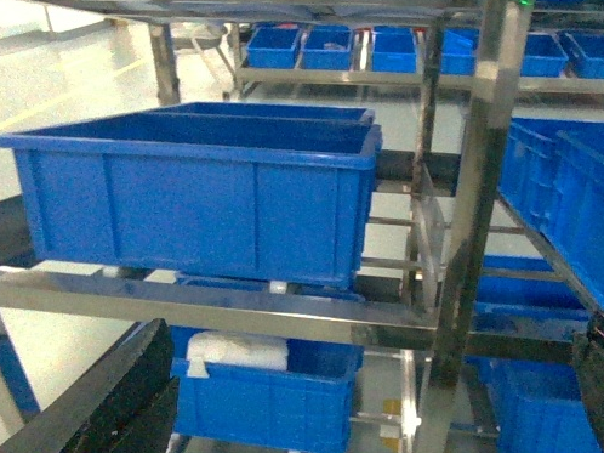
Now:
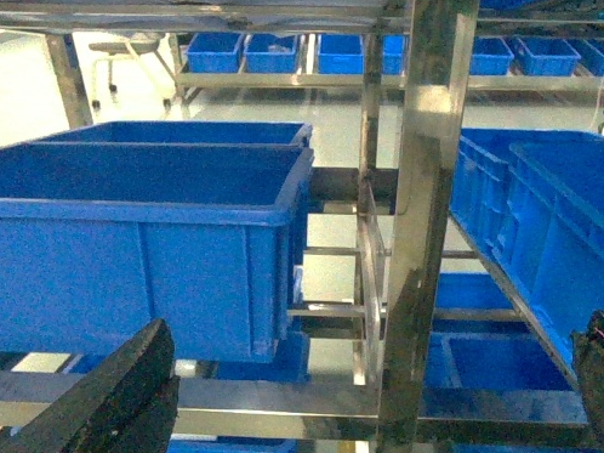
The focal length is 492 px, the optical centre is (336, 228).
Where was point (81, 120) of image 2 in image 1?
[171, 101]
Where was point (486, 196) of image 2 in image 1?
[534, 173]
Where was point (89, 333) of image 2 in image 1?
[206, 254]
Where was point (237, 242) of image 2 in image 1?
[329, 182]
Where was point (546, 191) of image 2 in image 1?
[586, 159]
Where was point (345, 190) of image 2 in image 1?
[400, 171]
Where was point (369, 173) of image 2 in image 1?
[424, 156]
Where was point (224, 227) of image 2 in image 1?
[321, 170]
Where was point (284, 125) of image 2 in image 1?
[348, 109]
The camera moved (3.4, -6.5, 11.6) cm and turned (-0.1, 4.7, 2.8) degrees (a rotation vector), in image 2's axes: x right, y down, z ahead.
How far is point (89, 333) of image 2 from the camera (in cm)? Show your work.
Same point in image 1: (206, 254)
Lens distortion: small
Without the rotation = (206, 254) rotated by (0.1, -4.7, -2.8) degrees = (163, 261)
Shift in x = 163 - 89 = 74 px
Pixels from centre = 163 - 336 = -173 px
Depth = (focal length · move right - pixels from centre · move ahead) / shift = (492 · 3.4 - (-173) · 11.6) / 74 = (1672.8 - (-2006.8)) / 74 = 3679.6 / 74 = 49.7 cm
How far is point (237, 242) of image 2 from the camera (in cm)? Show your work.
Same point in image 1: (329, 182)
Lens distortion: small
Without the rotation = (329, 182) rotated by (0.1, -4.7, -2.8) degrees = (286, 182)
Shift in y = 182 - 242 = -60 px
Pixels from centre = 182 - 228 = -46 px
Depth = (focal length · move down - pixels from centre · move ahead) / shift = (492 · (-6.5) - (-46) · 11.6) / (-60) = (-3198 - (-533.6)) / (-60) = -2664.4 / (-60) = 44.4 cm
